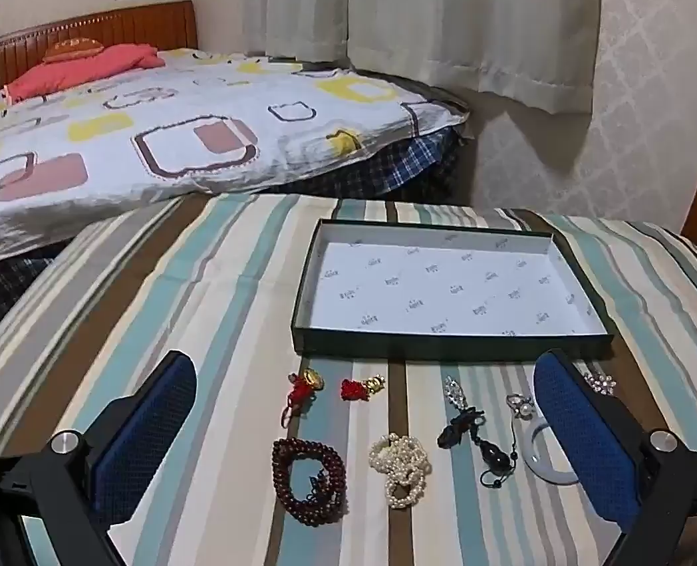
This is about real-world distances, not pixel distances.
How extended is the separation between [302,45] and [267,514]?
152.4 cm

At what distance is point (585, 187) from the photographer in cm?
95.8

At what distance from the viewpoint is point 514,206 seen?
116.0 centimetres

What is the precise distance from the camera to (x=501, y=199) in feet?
3.900

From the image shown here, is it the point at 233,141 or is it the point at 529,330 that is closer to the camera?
the point at 529,330

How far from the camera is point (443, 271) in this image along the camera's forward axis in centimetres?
50.5

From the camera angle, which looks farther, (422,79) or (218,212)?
(422,79)

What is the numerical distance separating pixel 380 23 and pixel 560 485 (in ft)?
4.324

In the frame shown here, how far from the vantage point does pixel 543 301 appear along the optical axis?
45.7cm

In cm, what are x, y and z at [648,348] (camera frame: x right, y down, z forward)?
(34.5, 8.7, 38.1)

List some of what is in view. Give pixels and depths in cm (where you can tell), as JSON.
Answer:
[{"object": "pearl strand", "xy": [400, 470]}, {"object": "dark red bead bracelet", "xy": [310, 477]}, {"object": "empty shallow box tray", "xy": [584, 290], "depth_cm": 42.9}, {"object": "striped tablecloth", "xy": [207, 277], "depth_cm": 47.4}]

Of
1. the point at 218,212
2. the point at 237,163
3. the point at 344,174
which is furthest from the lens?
the point at 344,174

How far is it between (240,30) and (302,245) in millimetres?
2045

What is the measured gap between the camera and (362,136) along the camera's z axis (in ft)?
3.085

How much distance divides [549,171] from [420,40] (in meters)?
0.528

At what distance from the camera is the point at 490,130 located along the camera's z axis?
110.5 centimetres

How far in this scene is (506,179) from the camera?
1141 mm

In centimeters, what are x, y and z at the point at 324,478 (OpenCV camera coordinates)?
(-1.9, 14.6, 28.1)
